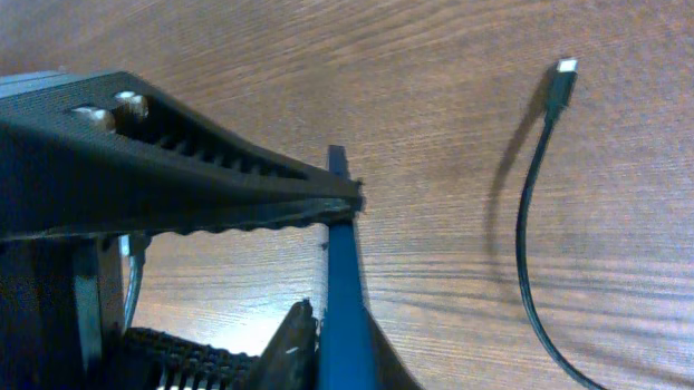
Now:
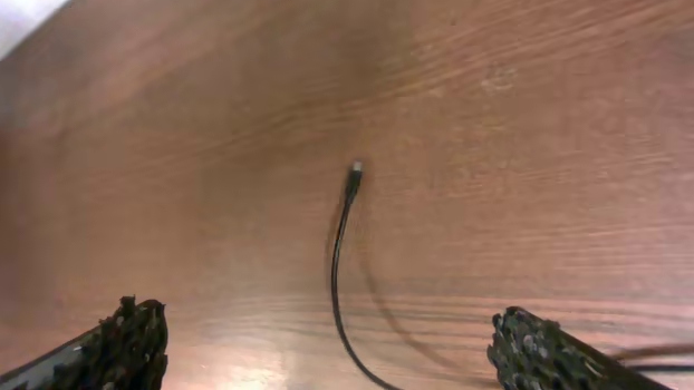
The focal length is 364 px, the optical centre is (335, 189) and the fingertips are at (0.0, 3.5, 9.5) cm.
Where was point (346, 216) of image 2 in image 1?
[547, 140]
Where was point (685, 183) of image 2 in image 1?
out of view
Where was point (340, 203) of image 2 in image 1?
[526, 121]
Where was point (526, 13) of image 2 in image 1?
out of view
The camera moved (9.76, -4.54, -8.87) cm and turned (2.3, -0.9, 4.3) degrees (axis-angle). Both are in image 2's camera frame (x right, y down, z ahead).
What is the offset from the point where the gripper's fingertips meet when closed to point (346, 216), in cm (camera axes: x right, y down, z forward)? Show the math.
Same point in image 1: (547, 140)
Lens distortion: small
Corrected for the turn = (547, 140) rotated by (-2.3, 0.9, -4.3) degrees = (550, 138)
Disparity in x = 550 - 346 = 204 px
Pixels from centre = 550 - 335 = 215 px
Depth = (focal length * move right - pixels from centre * move ahead) / disparity = (364 * 9.76 - 215 * (-8.87)) / 204 = (3552.64 - (-1907.05)) / 204 = 5459.69 / 204 = 26.8 cm
Right of the camera = (x - centre x) * depth / focal length = (346 - 335) * 26.8 / 364 = 0.8 cm
Down from the camera = (y - centre y) * depth / focal length = (216 - 189) * 26.8 / 364 = 2.0 cm
Offset = (right, down, depth) - fingertips = (0.8, 2.0, 26.8) - (0.0, 3.5, 9.5) = (0.8, -1.5, 17.3) cm
If I closed now, would that point be between the fingertips? no
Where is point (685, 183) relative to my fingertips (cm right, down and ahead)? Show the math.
Same point in image 1: out of view, so can't triangulate
Depth by eye ~ 18.1 cm
Right of the camera ~ 17.6 cm
Down from the camera ~ -0.3 cm
Offset = (right, down, depth) - fingertips = (17.6, -0.3, 18.1) - (0.0, 3.5, 9.5) = (17.6, -3.8, 8.6) cm
If I closed now, would that point be between the fingertips? no
